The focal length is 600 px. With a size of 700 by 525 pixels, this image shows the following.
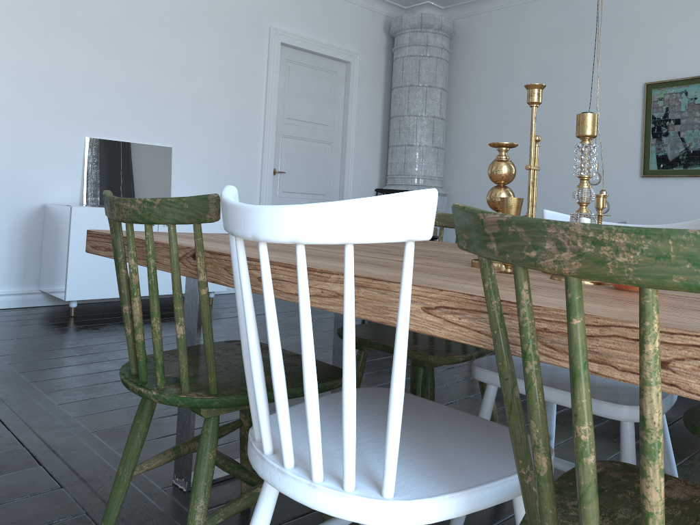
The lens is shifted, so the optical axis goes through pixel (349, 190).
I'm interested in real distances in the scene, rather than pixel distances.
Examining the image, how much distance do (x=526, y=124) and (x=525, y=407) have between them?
12.8ft

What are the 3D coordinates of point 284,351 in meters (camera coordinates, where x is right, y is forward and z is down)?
(-0.17, 1.53, 0.41)

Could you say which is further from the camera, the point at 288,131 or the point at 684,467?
the point at 288,131

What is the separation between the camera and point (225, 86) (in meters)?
5.32

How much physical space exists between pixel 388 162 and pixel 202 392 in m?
5.46

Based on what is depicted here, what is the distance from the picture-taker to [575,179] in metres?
5.60

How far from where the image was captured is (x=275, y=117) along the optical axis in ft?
18.6

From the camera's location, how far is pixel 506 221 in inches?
23.9

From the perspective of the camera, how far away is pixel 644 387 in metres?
0.50

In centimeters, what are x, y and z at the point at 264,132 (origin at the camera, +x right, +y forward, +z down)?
(-80, 559, -54)

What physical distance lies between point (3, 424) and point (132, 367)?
1209mm

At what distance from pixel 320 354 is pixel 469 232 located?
9.22 ft

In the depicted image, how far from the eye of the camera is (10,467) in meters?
1.78

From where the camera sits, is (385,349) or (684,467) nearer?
(385,349)

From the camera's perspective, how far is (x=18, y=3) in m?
4.17

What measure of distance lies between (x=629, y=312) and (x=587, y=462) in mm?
173

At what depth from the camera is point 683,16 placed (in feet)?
16.4

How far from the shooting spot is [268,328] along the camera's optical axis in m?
0.83

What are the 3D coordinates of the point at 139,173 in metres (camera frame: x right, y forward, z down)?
(-1.66, 4.76, -0.14)

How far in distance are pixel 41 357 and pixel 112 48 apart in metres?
2.54

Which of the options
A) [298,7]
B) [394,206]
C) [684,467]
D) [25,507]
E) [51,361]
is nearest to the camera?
[394,206]

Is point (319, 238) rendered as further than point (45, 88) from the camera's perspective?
No

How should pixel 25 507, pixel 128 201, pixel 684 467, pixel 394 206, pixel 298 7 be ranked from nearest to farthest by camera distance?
pixel 394 206
pixel 128 201
pixel 25 507
pixel 684 467
pixel 298 7
